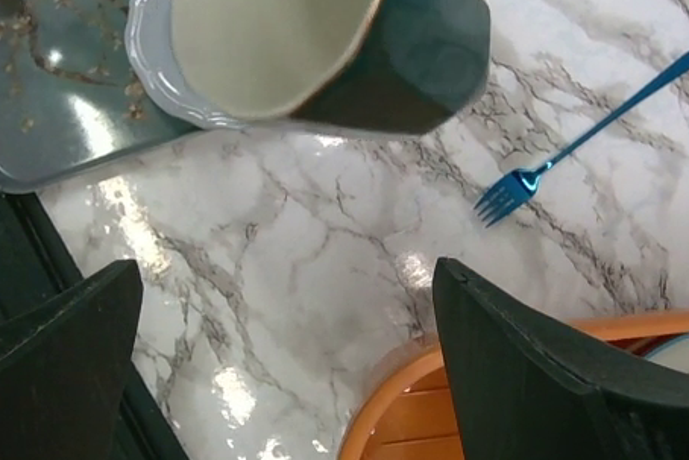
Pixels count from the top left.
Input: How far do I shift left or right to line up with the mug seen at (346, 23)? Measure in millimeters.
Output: 17 mm right
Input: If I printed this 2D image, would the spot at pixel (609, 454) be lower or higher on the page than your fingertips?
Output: lower
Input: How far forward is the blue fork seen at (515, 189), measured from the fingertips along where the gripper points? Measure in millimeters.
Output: about 200 mm
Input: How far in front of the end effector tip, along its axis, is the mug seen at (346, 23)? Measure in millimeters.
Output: about 63 mm
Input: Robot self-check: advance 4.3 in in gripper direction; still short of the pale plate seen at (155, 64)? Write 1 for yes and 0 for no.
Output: 1
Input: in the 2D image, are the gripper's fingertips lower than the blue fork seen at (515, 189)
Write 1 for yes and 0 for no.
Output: 1
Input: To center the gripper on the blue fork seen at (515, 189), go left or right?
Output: right
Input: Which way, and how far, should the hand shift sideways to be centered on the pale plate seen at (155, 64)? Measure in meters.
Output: 0.103 m left
